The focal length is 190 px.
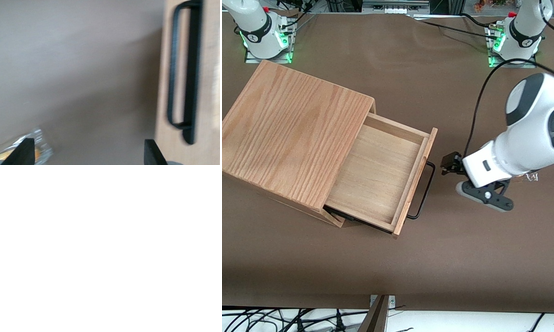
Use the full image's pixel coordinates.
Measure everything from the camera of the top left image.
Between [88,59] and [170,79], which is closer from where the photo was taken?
[170,79]

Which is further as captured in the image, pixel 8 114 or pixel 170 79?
pixel 8 114

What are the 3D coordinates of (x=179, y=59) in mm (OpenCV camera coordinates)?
(93, -31, 253)

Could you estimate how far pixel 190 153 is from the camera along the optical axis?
0.233m

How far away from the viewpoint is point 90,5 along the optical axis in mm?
445

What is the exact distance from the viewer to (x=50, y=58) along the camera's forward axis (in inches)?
17.36

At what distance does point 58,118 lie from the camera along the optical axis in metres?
0.463

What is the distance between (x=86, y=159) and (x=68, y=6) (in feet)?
1.272

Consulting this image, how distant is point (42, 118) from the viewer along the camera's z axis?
0.453m

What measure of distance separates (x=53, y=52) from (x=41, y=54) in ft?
0.090

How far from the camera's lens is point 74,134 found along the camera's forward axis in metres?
0.477

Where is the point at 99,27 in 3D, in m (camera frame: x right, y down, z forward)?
(-0.027, -0.137, 0.459)

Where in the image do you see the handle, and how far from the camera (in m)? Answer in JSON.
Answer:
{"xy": [193, 65], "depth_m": 0.223}

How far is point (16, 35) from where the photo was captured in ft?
1.362

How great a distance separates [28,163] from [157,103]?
1.432 ft

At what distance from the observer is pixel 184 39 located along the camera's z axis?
0.803 ft

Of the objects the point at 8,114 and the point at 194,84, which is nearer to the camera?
the point at 194,84

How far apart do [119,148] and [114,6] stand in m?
0.372
